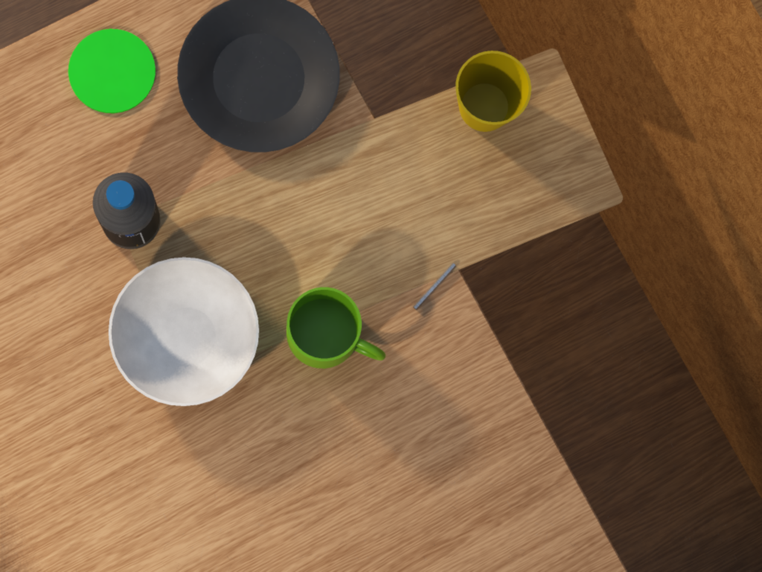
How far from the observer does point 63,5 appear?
279.0cm

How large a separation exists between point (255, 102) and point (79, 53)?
0.711ft

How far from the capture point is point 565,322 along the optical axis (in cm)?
275.9

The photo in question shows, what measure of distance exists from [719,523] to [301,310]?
3.190ft

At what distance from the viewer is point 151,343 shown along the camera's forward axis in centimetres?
203.8

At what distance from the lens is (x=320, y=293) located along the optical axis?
2.013m

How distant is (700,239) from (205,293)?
72.7 cm

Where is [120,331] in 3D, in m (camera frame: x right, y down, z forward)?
(-0.298, 0.052, 2.012)

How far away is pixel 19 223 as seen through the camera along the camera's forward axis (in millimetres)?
2056

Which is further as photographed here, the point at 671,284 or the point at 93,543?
the point at 671,284

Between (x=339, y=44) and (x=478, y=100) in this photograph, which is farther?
(x=339, y=44)

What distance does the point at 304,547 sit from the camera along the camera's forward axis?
6.620 ft

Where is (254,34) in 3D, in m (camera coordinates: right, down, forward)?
(-0.151, -0.301, 2.105)

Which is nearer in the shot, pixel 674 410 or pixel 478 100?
pixel 478 100

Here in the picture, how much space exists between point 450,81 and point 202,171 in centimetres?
82.1

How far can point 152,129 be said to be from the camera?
2083 mm

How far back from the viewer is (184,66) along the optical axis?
6.814 ft
